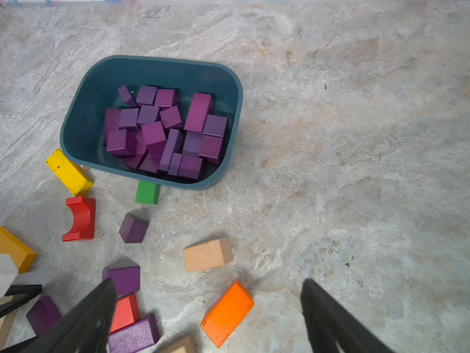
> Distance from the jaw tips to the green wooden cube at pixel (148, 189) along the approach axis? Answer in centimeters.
19.3 centimeters
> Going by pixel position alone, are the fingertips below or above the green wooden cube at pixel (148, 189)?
below
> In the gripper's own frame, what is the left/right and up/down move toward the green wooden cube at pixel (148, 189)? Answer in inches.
left 3.9 inches, then down 2.4 inches
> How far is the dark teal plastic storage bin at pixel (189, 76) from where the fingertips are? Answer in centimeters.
26.7 centimeters
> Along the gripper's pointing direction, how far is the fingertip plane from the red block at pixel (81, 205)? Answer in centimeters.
18.6 centimeters
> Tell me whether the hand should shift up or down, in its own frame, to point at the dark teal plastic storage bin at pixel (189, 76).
up
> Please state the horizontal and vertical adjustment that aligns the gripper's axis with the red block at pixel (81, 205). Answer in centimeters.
left 19.9 centimeters, then down 8.2 centimeters
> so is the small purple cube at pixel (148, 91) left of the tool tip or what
yes
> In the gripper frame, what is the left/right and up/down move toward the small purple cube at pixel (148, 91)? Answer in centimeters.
left 10.5 centimeters, then up 6.0 centimeters
